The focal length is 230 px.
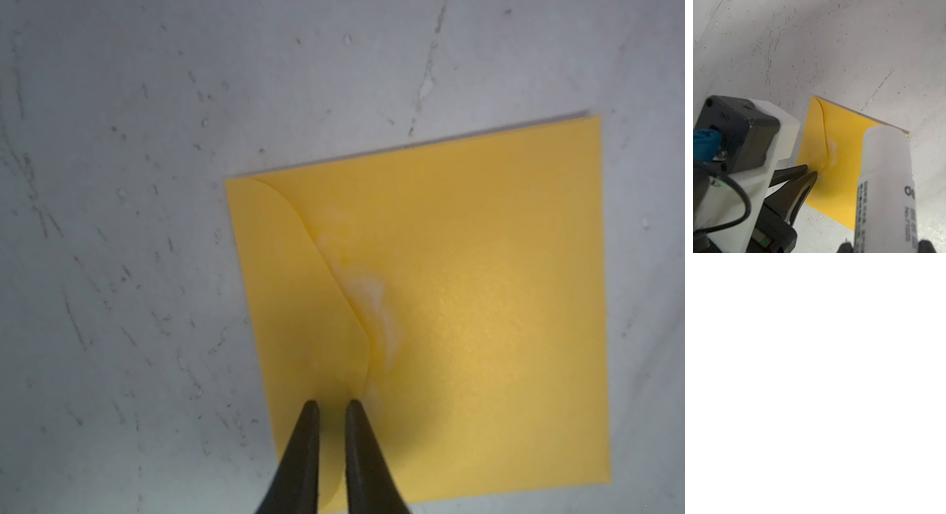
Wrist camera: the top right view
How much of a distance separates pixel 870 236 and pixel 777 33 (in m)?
0.25

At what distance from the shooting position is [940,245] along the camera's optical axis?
0.20 m

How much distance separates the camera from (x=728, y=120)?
0.14 metres

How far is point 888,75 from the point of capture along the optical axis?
0.696 feet

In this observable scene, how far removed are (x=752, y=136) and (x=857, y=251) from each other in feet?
0.27

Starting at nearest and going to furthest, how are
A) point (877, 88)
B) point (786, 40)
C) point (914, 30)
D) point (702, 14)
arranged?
point (914, 30) → point (877, 88) → point (786, 40) → point (702, 14)

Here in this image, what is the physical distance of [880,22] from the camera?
21.3 centimetres

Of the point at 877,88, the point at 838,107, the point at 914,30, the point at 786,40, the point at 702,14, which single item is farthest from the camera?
the point at 702,14

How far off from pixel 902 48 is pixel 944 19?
0.04 meters

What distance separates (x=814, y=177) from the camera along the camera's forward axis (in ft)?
0.82

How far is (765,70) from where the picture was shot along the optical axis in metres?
0.29

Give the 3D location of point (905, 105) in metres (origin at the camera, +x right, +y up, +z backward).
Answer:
(0.080, 0.018, -0.205)

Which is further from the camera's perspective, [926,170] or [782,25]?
[782,25]

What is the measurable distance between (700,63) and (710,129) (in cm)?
23.7

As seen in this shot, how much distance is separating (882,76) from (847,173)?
10.0 centimetres

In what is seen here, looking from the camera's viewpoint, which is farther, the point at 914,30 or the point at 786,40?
the point at 786,40

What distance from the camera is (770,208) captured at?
196mm

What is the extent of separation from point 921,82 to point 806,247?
213 mm

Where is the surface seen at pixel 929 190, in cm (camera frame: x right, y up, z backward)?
(10.1, -5.6, -19.8)

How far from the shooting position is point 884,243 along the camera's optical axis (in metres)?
0.07

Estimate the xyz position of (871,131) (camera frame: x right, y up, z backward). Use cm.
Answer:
(2.5, -0.2, -10.7)

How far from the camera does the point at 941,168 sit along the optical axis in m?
0.19
